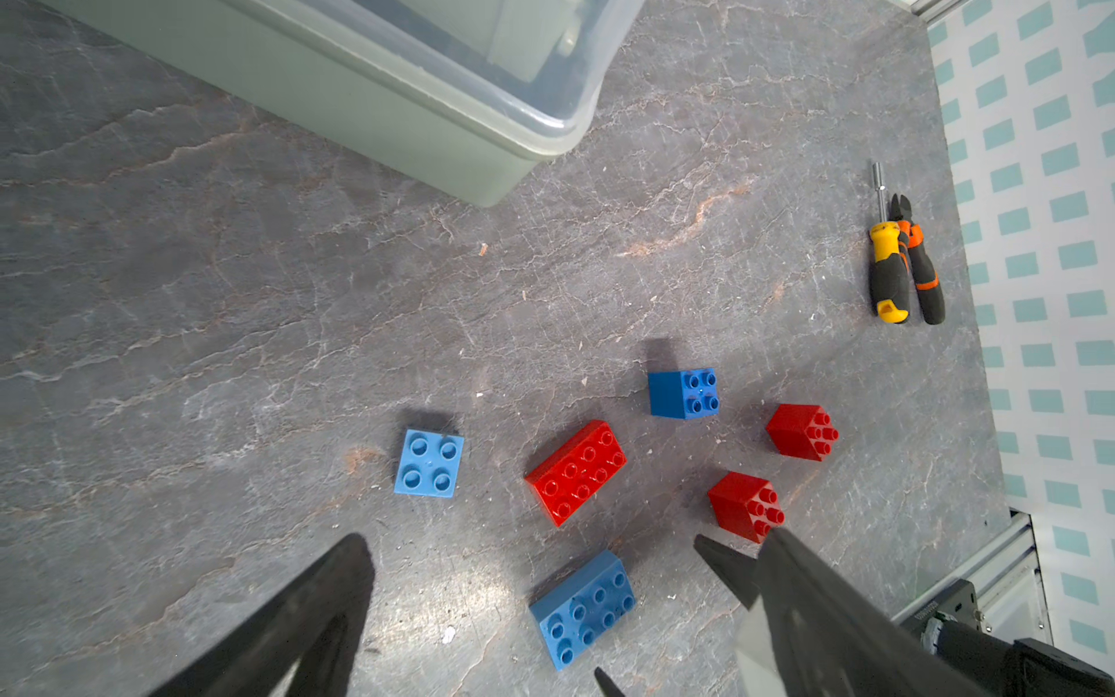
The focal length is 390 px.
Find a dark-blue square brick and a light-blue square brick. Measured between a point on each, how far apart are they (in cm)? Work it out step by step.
Dark-blue square brick: at (684, 393), depth ≈ 27.6 cm
Light-blue square brick: at (430, 464), depth ≈ 21.7 cm
Offset across the image ≈ 16.3 cm
Depth offset = 27.6 - 21.7 = 5.9 cm
Straight-line distance = sqrt(offset across the image^2 + depth offset^2) = sqrt(16.3^2 + 5.9^2) = 17.3 cm
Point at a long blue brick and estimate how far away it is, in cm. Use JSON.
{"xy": [582, 607], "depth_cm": 24.5}
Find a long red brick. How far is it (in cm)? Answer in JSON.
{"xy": [577, 472], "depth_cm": 25.4}
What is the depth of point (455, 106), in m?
0.15
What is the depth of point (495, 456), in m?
0.25
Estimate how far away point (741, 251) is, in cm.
36.9
